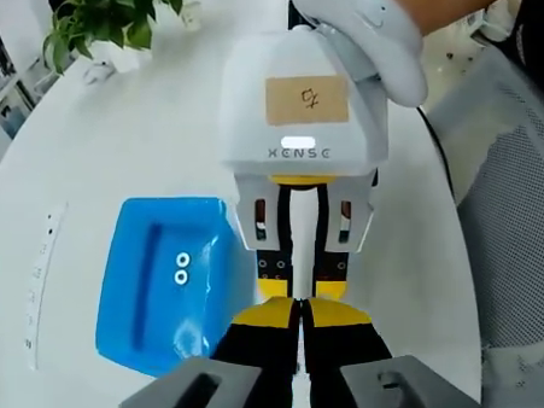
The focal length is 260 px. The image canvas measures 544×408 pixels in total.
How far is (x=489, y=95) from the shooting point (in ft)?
0.728

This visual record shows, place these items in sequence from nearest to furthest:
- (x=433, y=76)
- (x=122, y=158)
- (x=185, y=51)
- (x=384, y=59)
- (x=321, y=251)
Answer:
(x=384, y=59) → (x=321, y=251) → (x=122, y=158) → (x=185, y=51) → (x=433, y=76)

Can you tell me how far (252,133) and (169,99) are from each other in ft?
1.375

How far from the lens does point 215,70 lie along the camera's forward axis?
449mm

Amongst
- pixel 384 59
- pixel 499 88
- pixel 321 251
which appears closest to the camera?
pixel 384 59

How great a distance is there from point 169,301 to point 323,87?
250mm

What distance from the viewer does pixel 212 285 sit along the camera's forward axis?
0.199 m

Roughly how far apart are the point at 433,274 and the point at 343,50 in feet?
0.787

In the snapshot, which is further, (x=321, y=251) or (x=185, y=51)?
(x=185, y=51)

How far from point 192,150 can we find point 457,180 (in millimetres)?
389

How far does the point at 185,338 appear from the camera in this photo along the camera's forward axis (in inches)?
8.60

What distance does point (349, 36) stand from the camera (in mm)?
70

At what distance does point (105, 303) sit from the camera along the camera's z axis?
0.642ft

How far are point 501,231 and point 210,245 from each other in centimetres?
33.7

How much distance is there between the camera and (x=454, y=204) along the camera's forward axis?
0.252 m

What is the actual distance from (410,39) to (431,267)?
23.5 cm

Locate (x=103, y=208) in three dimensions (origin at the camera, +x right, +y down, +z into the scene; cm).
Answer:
(-24.7, 1.1, 31.3)

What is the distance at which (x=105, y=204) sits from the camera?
316 mm

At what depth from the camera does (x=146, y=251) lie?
267mm

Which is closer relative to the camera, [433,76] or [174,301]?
[174,301]

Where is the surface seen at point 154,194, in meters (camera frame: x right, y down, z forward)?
(-0.155, -0.009, 0.312)

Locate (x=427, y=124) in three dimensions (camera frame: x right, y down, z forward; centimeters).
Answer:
(23.2, -11.6, 31.8)

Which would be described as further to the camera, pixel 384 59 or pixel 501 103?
pixel 501 103
